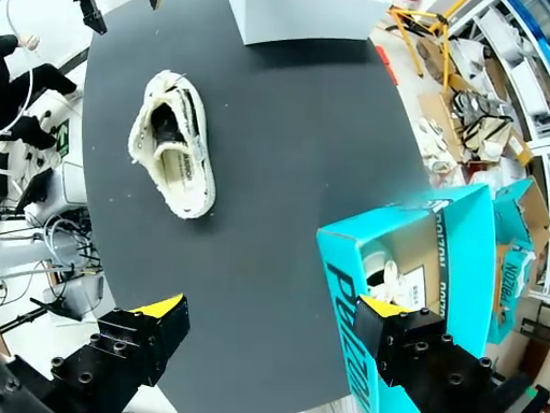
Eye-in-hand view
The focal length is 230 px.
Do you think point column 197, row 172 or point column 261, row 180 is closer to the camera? Point column 197, row 172
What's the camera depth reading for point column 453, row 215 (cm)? 34.3 centimetres
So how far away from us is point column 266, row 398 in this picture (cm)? 35.3 centimetres
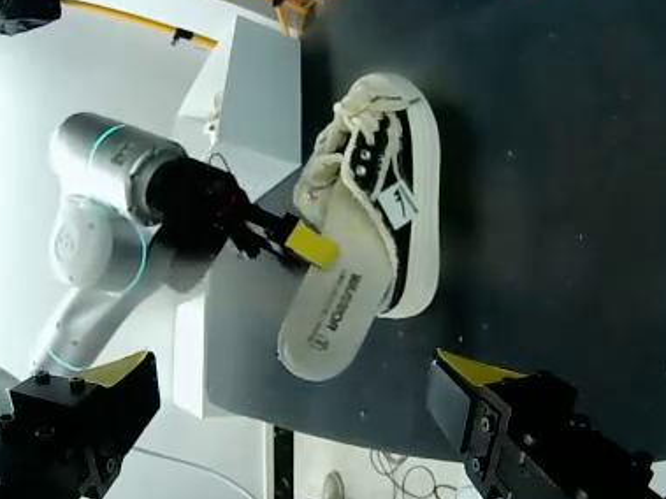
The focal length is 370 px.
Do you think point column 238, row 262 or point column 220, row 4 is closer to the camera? Point column 238, row 262
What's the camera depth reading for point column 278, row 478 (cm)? 161.8 centimetres
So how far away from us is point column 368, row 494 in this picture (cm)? 126.2 centimetres
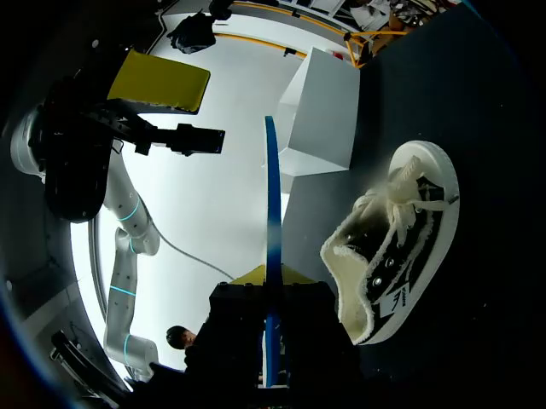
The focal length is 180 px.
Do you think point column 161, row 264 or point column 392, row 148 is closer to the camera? Point column 392, row 148
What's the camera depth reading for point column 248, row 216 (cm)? 157.1 centimetres
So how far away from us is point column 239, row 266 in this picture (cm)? 163.3 centimetres
